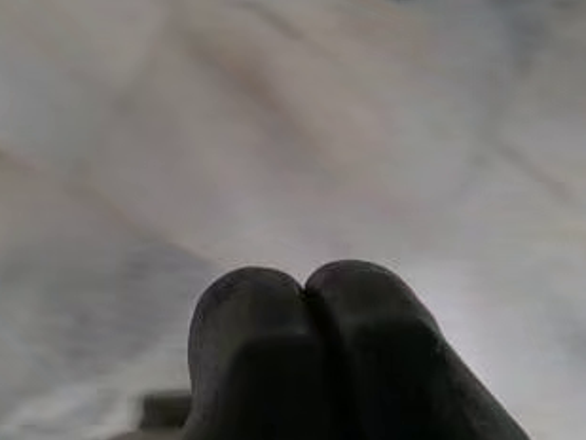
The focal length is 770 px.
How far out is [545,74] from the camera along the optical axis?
653mm

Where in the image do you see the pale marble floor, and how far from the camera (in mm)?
[183,103], 641 mm

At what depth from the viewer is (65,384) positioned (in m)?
0.619

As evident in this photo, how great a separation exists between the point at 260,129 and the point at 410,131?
12.3 cm

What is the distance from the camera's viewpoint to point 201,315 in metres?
0.092

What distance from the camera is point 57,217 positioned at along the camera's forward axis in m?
0.630

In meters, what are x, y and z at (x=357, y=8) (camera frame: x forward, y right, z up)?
(0.652, 0.052, 0.174)

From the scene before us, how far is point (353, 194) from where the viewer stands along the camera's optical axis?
0.639 metres

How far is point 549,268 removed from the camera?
639 millimetres

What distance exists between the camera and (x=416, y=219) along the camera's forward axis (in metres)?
0.639

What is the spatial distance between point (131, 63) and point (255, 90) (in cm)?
10.7

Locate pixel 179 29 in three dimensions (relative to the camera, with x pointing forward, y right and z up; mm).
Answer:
(647, -97, 160)

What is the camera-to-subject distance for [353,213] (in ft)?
2.093

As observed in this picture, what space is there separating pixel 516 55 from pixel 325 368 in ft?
2.053

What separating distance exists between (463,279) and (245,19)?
280 millimetres
